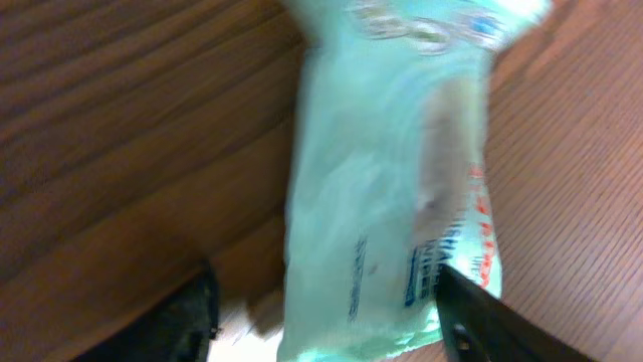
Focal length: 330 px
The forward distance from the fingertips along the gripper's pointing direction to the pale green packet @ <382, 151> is 1.7 cm.
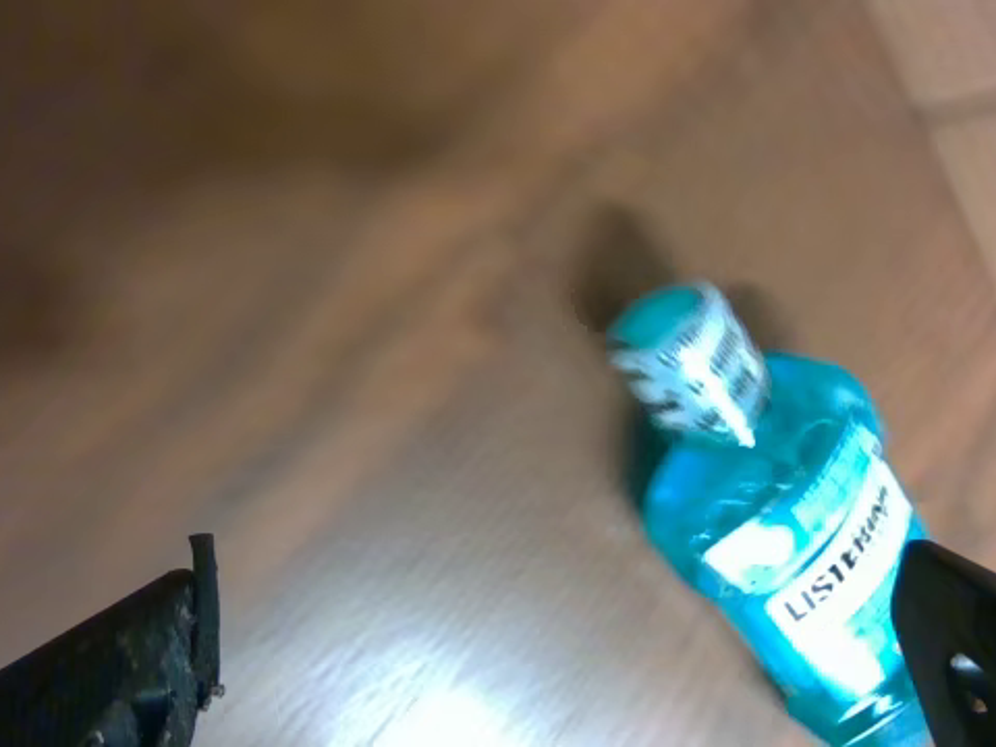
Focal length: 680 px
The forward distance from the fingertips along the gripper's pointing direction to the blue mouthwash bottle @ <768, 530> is 7.9 cm.
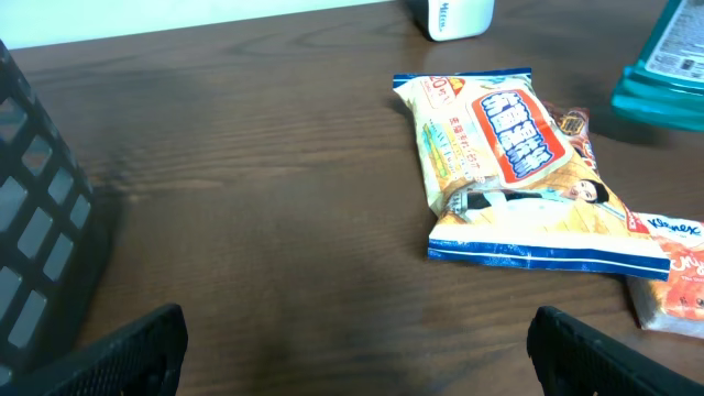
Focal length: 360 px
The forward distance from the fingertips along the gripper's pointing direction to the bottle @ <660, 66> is 20.5 cm.
